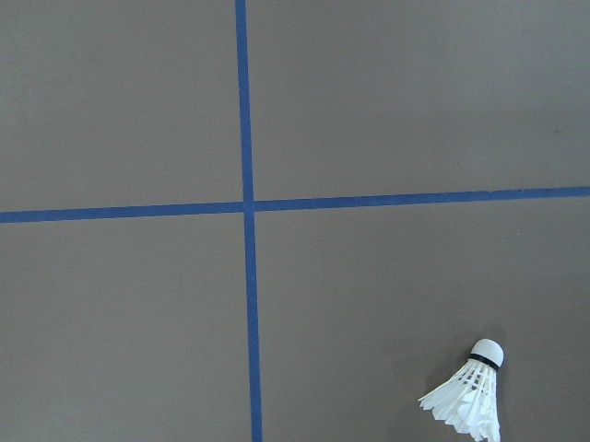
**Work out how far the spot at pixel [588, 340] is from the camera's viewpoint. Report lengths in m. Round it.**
0.42 m

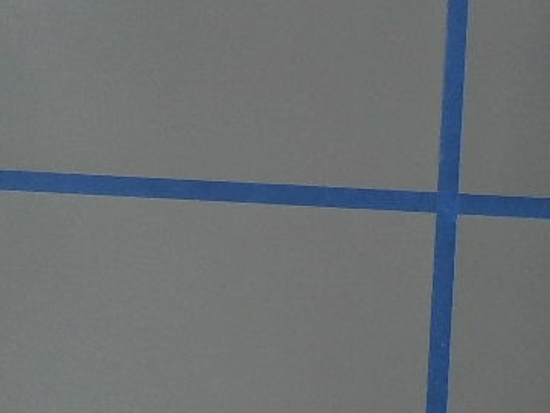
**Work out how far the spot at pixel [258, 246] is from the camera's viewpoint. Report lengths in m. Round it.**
0.36 m

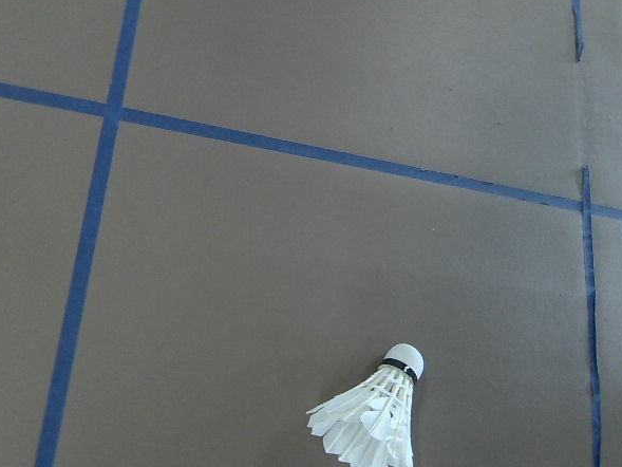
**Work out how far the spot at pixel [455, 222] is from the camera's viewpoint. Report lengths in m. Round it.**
0.40 m

